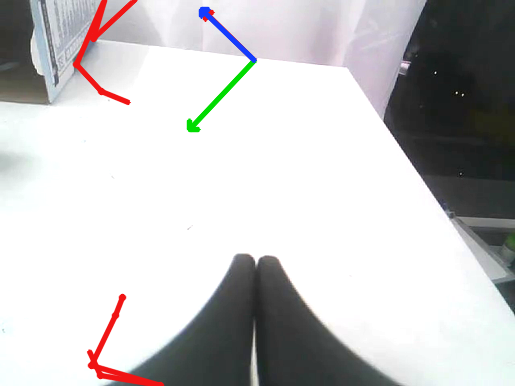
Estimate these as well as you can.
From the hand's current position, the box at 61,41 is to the left.
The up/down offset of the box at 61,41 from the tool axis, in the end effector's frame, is 2 in up.
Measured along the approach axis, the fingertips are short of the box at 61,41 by 14 in.
